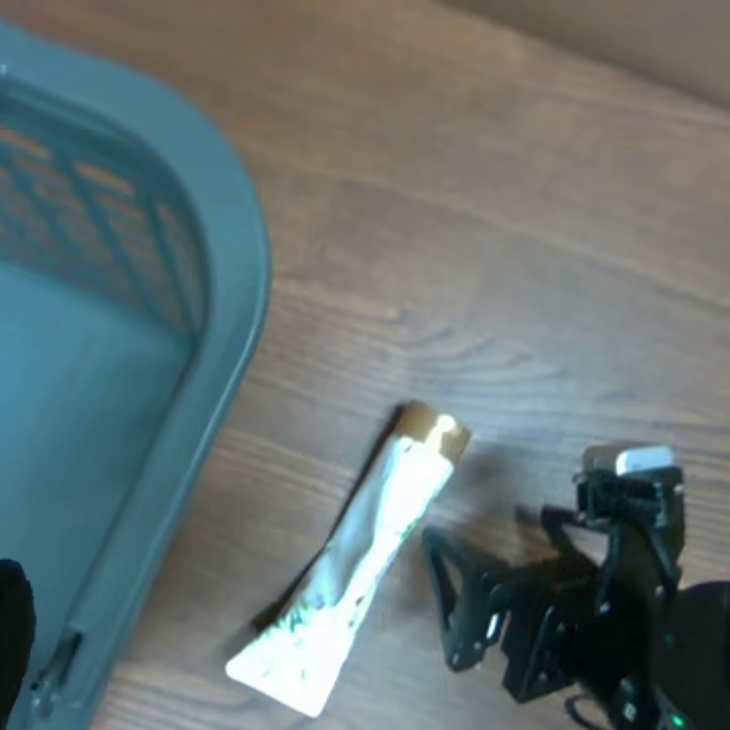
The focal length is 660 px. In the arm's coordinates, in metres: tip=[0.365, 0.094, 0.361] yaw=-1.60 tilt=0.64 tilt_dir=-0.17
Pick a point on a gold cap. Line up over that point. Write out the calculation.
Gold cap: pixel (432, 426)
Spot straight below the gripper: (312, 509)
Error right in the image ≈ 0.074 m
Error up in the image ≈ 0.054 m
Image right, in the arm's axes = (cos(yaw), sin(yaw)) = (cos(-1.60), sin(-1.60)) = (-0.029, -1.000)
Image up, in the arm's axes = (-sin(yaw), cos(yaw)) = (1.000, -0.029)
Move = error right * image right + error up * image up = 0.074 * (-0.029, -1.000) + 0.054 * (1.000, -0.029) = (0.052, -0.076) m
New position = tip + move = (0.365, 0.094) + (0.052, -0.076) = (0.417, 0.018) m
Length of the move = sqrt(0.052^2 + (-0.076)^2) = 0.092 m
Already lined up (within 0.02 m)? 0.092 >= 0.02, so no
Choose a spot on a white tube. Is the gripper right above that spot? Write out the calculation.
White tube: pixel (288, 666)
Spot straight below the gripper: (312, 509)
Error right in the image ≈ -0.013 m
Error up in the image ≈ -0.095 m
Image right, in the arm's axes = (cos(yaw), sin(yaw)) = (cos(-1.60), sin(-1.60)) = (-0.029, -1.000)
Image up, in the arm's axes = (-sin(yaw), cos(yaw)) = (1.000, -0.029)
Move = error right * image right + error up * image up = -0.013 * (-0.029, -1.000) + (-0.095) * (1.000, -0.029) = (-0.095, 0.016) m
New position = tip + move = (0.365, 0.094) + (-0.095, 0.016) = (0.270, 0.110) m
Length of the move = sqrt((-0.095)^2 + 0.016^2) = 0.096 m
Lined up (within 0.02 m)? 0.096 >= 0.02, so no
